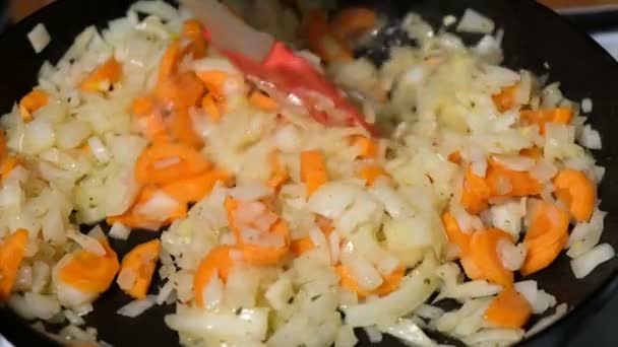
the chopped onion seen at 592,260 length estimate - 0.016 m
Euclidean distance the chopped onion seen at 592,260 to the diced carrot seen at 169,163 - 0.159 m
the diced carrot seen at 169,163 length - 0.027 m
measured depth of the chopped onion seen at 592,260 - 0.505 m
